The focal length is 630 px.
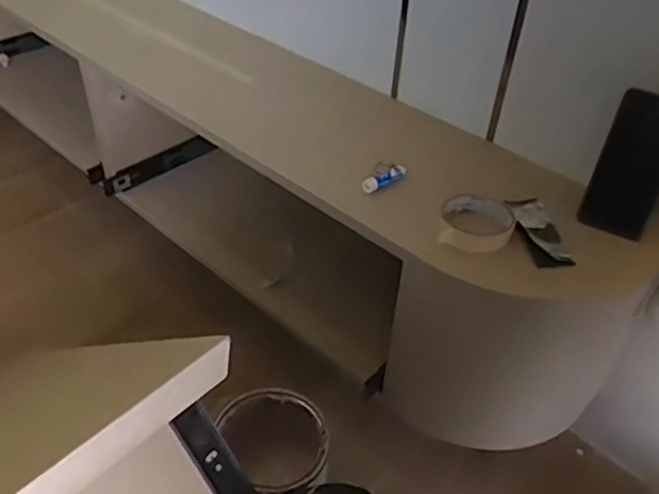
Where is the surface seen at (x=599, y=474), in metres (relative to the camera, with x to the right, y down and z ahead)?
(0.491, 0.413, 1.136)

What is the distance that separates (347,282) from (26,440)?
53.8 cm

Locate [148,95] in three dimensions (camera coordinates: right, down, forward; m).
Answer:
(-0.282, -0.236, 0.974)

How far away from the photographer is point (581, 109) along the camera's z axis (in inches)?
35.34

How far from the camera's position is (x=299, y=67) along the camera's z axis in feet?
3.400

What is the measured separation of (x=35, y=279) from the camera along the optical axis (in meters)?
1.249

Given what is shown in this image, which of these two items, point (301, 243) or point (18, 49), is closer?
point (301, 243)

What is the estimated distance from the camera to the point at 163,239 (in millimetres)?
1168

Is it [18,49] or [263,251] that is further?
[18,49]

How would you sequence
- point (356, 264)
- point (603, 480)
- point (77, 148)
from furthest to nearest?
point (77, 148) → point (603, 480) → point (356, 264)

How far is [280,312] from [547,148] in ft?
1.721

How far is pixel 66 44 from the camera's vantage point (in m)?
1.052

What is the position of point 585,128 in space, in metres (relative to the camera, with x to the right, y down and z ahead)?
(0.394, -0.183, 0.964)

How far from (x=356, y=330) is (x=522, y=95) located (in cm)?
46.5

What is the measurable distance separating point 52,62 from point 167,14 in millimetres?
459

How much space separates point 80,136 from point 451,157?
79.5 centimetres

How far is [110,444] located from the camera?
0.349 m

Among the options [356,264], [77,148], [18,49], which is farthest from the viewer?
[18,49]

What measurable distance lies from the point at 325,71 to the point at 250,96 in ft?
0.422

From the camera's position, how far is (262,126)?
1074 millimetres

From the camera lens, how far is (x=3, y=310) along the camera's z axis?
125.1cm

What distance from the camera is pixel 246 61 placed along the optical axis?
3.541 ft
